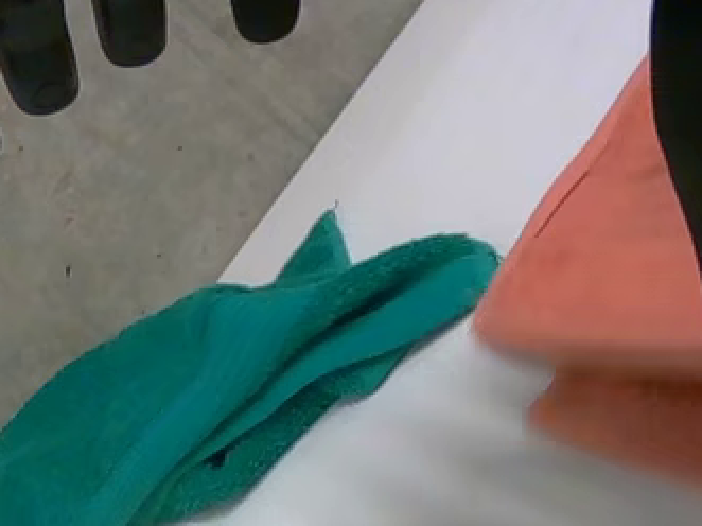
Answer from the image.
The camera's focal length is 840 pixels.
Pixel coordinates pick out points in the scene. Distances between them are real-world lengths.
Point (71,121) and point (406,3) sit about 0.298 metres from each other.
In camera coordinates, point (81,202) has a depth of 0.639 metres.
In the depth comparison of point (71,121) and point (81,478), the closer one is point (81,478).
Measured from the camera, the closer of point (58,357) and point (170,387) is point (170,387).
